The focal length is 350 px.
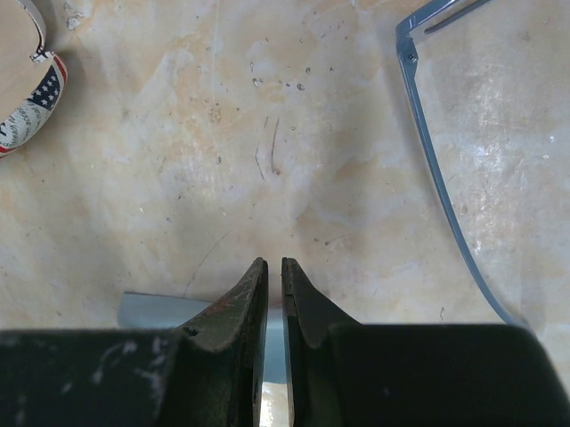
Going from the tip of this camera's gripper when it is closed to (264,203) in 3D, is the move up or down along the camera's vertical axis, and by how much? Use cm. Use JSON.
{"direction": "up", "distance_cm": 2.7}

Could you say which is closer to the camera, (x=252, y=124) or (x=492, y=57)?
(x=492, y=57)

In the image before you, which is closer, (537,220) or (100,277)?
(537,220)

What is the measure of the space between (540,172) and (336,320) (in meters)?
0.12

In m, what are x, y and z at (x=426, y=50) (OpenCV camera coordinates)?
(0.055, -0.065, 0.136)

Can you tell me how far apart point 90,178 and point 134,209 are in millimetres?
33

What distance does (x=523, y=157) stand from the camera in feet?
0.46

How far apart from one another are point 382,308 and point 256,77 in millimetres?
130

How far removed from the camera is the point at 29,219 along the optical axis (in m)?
0.23

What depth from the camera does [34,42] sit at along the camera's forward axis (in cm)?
17.2

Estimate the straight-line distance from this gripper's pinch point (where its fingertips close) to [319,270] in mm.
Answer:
42

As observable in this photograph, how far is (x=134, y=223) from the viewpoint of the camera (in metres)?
0.21

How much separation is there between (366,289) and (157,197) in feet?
0.41

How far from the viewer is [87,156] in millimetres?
200

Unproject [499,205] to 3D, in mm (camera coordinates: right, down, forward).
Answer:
(91, -5, 148)

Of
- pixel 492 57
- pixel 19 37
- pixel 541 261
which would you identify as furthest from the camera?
pixel 19 37

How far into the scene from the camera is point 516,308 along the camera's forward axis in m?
0.16

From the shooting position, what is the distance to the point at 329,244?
177 millimetres

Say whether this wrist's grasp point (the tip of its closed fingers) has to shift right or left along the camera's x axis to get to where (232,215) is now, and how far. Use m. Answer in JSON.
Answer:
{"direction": "left", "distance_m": 0.024}

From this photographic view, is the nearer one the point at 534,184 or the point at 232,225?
the point at 534,184

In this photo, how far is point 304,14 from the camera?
14.4 cm

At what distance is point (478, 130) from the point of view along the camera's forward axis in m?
0.14

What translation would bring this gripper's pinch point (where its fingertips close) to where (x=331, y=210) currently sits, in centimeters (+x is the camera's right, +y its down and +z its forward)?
(2.6, -2.3, 2.1)

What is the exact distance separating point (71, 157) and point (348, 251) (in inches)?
6.65

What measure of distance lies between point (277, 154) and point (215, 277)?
0.277ft

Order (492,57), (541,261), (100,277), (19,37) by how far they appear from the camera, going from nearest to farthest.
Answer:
(492,57)
(541,261)
(19,37)
(100,277)

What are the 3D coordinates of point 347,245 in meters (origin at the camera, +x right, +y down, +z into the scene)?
(0.031, 0.014, 0.174)
